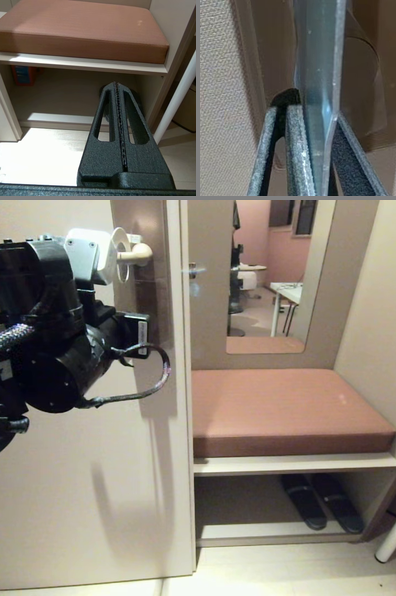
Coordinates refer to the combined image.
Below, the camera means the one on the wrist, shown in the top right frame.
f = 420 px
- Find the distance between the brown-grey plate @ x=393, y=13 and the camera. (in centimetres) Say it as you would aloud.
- seventeen centimetres
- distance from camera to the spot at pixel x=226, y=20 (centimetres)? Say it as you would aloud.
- seventeen centimetres
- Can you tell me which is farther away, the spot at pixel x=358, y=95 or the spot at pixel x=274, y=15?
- the spot at pixel x=358, y=95
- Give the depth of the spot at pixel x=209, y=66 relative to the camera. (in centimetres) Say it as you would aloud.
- eighteen centimetres
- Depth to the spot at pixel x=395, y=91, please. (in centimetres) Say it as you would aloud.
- nineteen centimetres
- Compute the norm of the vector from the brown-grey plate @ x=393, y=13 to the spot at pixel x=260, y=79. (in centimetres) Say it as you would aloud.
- six centimetres
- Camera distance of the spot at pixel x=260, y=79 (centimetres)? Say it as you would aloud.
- eighteen centimetres
